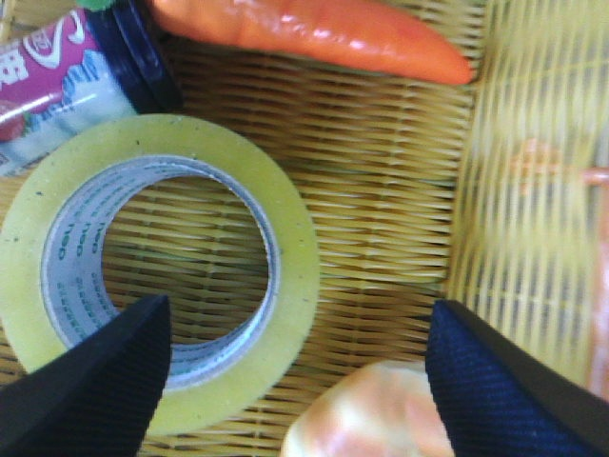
Prompt: Compute the depth of the spot at [358, 93] in camera coordinates.
Response: Approximately 8.6 inches

Prompt: So how far away from us is the spot at [283, 105] in this picture?
Response: Approximately 8.6 inches

Prompt: From the camera's viewpoint, is the spot at [232, 70] closer in than the spot at [519, 315]? Yes or no?
Response: No

Prompt: Depth estimate for the spot at [363, 214], please.
Response: Approximately 8.5 inches

